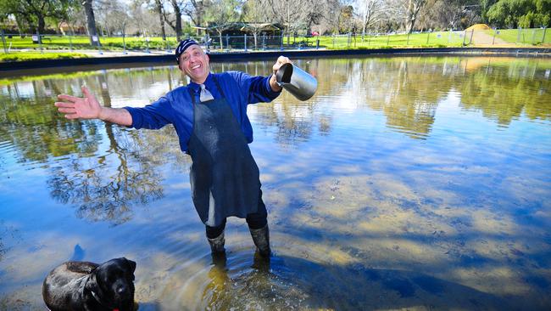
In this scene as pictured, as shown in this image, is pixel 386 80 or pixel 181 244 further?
pixel 386 80

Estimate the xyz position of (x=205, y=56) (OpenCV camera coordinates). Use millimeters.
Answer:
(-600, -847, 2766)

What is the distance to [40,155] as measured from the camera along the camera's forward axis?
21.1ft

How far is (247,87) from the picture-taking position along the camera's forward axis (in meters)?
2.85

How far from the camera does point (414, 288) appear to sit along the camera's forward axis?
123 inches

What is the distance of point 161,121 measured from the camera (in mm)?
2729

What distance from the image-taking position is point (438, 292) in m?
3.07

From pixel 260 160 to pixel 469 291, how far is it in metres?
4.00

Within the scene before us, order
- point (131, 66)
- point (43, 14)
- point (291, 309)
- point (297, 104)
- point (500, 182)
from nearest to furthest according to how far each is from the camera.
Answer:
point (291, 309) → point (500, 182) → point (297, 104) → point (131, 66) → point (43, 14)

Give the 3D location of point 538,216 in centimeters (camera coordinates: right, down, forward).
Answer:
(347, 80, 425)

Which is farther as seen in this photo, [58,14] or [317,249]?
[58,14]

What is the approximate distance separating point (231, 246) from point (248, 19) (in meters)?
56.6

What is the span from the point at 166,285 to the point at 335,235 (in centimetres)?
199

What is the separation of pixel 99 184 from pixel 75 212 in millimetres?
860

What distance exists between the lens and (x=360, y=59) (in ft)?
105

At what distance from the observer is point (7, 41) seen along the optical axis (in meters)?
36.3

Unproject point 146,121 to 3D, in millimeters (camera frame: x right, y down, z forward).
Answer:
(-1043, -277, 2602)

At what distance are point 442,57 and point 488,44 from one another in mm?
16289

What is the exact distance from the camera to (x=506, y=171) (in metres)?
5.60

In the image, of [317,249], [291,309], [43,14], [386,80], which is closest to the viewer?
[291,309]

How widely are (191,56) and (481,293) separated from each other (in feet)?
11.2

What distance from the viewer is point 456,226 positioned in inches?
161

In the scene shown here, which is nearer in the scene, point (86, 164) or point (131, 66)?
point (86, 164)
